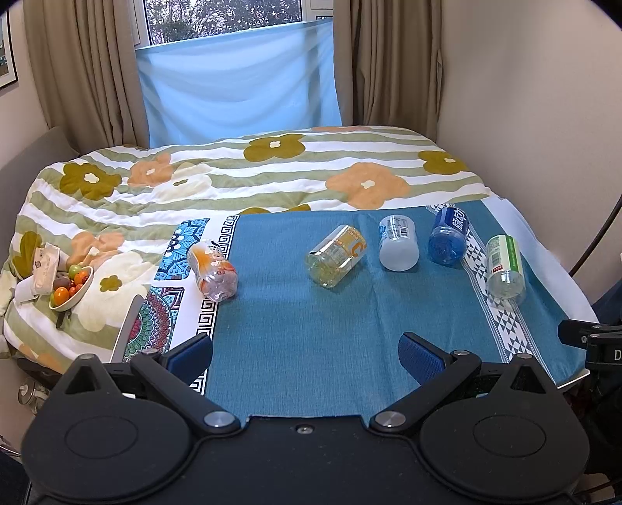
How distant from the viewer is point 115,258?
30.83 inches

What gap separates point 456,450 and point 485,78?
1.416 meters

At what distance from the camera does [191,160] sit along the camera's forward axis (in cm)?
115.8

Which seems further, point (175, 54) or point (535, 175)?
point (175, 54)

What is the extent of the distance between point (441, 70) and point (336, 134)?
2.363 ft

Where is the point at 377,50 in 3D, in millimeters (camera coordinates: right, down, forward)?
(363, -1151, 1166)

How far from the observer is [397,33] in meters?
1.085

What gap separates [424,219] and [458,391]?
0.526 m

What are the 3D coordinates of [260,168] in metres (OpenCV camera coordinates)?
(-0.188, -0.400, 1.083)

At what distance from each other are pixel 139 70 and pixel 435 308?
1.847 metres

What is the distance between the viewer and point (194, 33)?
1.103m

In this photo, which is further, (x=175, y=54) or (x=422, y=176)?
(x=175, y=54)

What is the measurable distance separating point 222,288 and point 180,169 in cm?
97.7

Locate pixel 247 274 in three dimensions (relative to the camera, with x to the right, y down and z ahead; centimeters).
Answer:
(-9.8, 0.8, 46.1)

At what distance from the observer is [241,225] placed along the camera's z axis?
0.554 meters

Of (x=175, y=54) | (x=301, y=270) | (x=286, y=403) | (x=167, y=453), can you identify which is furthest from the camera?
(x=175, y=54)

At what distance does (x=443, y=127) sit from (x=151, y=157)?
1.567m

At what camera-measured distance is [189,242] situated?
20.62 inches

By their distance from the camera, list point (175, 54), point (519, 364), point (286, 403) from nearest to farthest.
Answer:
point (519, 364), point (286, 403), point (175, 54)

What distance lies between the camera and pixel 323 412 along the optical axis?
0.305 m

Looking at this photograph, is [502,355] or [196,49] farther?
[196,49]

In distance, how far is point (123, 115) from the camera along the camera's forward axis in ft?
4.079

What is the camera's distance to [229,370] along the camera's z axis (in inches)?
13.67
